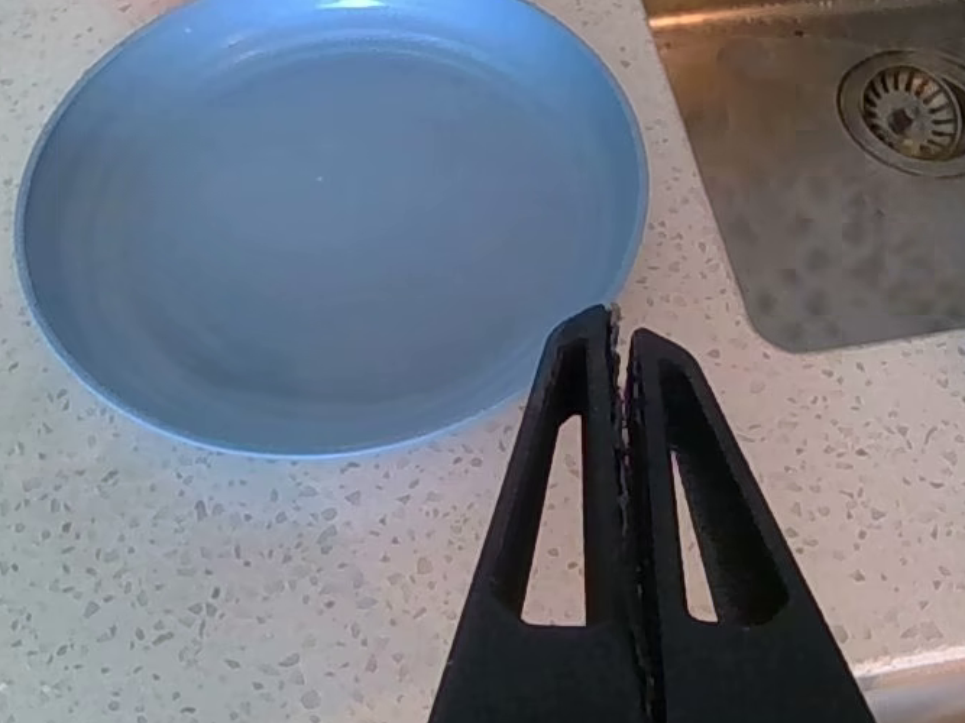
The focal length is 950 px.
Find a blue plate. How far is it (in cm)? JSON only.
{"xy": [334, 197], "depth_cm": 32.0}
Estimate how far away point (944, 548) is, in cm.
27.3
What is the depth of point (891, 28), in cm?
68.0
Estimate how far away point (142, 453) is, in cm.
27.8
